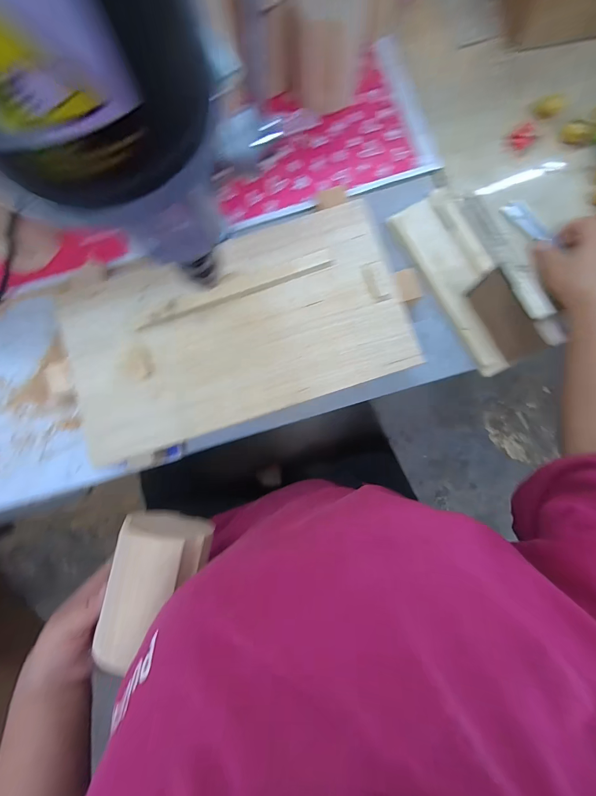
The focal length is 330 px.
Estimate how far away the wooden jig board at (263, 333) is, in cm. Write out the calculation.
Edge pixels: (75, 393), (392, 273)
Real size ≈ 39.4 cm
Size in pixels = sqrt((392 - 75)^2 + (393 - 273)^2) = 339 px
Depth = focal length * real size / size in pixels = 330 * 39.4 / 339 = 38.4 cm
